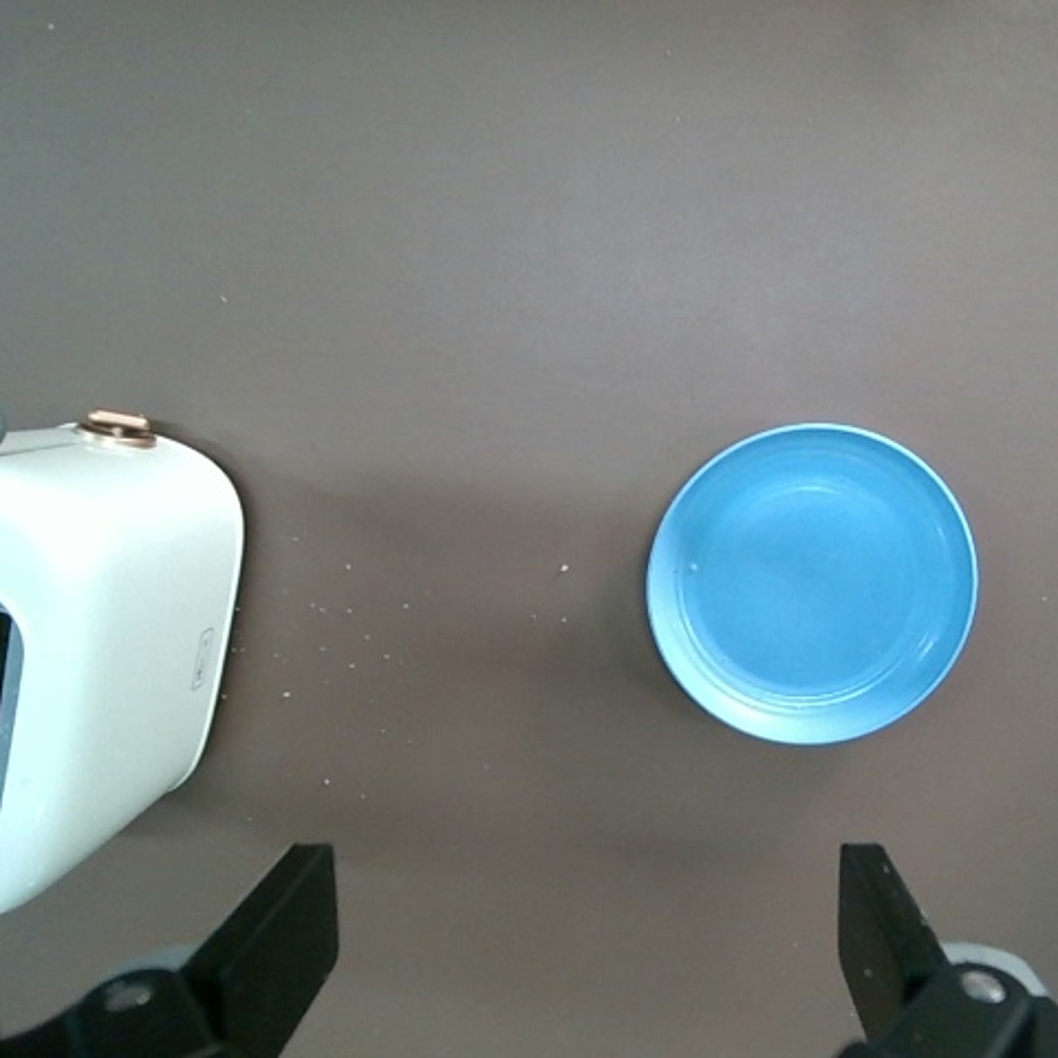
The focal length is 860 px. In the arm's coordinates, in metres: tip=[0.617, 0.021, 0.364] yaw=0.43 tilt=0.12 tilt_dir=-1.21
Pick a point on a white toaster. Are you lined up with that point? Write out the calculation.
White toaster: at (87, 538)
Going straight down, the gripper lands at: (632, 513)
Offset right in the image ~ -0.243 m
Offset up in the image ~ 0.019 m (as if seen from straight overhead; perspective puts the point's pixel below the landing spot)
Image right, in the arm's axes = (cos(yaw), sin(yaw)) = (cos(0.43), sin(0.43)) = (0.909, 0.417)
Image up, in the arm's axes = (-sin(yaw), cos(yaw)) = (-0.417, 0.909)
Move = offset right * image right + offset up * image up = -0.243 * (0.909, 0.417) + 0.019 * (-0.417, 0.909) = (-0.229, -0.084) m
Target = tip + move = (0.617, 0.021) + (-0.229, -0.084) = (0.388, -0.063) m
Distance to move = sqrt((-0.229)**2 + (-0.084)**2) = 0.244 m
Lined up (within 0.02 m)? 0.244 >= 0.02, so no
